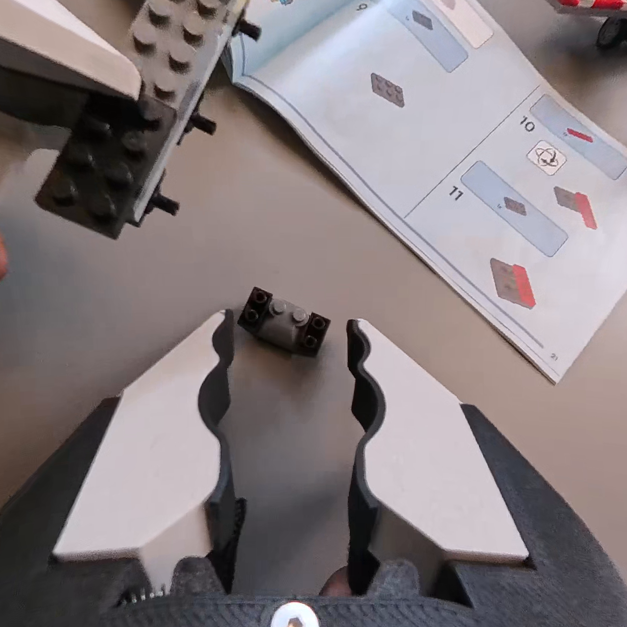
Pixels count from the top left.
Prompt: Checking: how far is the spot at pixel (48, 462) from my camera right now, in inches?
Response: Around 2.8 inches.

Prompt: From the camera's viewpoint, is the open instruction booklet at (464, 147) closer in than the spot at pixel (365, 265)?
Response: No.

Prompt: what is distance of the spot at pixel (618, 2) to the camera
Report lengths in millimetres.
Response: Around 221 millimetres.

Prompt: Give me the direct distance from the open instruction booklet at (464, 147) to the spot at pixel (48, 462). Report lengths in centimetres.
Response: Around 20.9 centimetres.

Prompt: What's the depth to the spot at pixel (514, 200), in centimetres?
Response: Around 19.9 centimetres.

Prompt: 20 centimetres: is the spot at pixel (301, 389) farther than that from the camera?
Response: No.

